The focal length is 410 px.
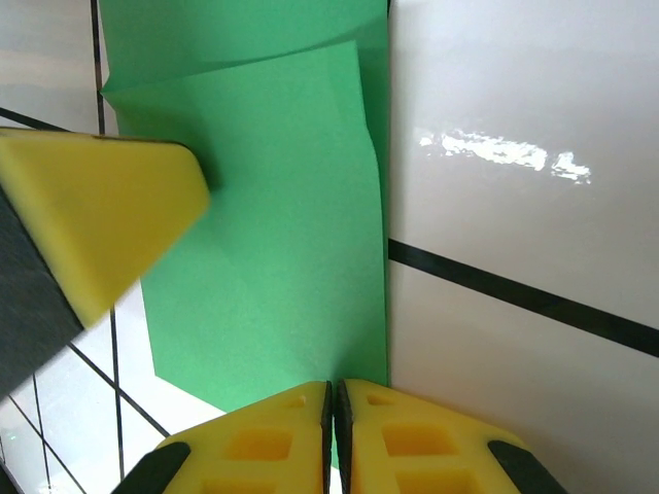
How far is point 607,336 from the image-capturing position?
6.0 cm

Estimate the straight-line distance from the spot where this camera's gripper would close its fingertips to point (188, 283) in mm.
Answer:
57

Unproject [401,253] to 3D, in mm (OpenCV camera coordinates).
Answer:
(14, 0, 78)

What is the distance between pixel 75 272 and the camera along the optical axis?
69mm

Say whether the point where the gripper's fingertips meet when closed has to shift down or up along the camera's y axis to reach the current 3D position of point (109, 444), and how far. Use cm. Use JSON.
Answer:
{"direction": "down", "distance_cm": 5.7}

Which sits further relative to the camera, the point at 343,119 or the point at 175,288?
the point at 175,288

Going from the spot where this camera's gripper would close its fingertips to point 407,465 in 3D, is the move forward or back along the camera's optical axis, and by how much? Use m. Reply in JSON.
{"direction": "back", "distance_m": 0.035}

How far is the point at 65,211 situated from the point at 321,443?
5.7 cm

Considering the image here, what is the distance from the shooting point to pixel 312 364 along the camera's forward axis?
9.8 cm

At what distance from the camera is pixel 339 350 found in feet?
0.301

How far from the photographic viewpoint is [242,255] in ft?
0.339

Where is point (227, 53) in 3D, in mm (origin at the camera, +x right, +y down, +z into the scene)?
(-23, -45, 91)

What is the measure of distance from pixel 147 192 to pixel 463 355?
69mm

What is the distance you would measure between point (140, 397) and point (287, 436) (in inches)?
4.61

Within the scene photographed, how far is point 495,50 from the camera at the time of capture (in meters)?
0.061

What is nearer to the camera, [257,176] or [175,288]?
[257,176]

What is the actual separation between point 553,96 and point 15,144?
81 millimetres

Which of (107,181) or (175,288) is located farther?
(175,288)

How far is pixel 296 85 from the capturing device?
81mm

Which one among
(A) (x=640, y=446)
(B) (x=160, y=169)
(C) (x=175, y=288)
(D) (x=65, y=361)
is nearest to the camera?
(A) (x=640, y=446)

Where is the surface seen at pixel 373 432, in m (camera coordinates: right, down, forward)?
(0.007, 0.030, 0.066)

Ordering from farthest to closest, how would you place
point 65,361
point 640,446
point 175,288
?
point 65,361
point 175,288
point 640,446

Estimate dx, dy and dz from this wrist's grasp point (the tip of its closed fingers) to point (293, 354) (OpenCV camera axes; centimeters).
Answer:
(-1.1, -0.9, 0.8)

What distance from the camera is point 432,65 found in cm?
6.7

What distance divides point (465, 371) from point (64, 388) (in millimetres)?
221

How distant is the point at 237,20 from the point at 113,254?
0.183 ft

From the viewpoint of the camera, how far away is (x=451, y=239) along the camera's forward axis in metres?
0.071
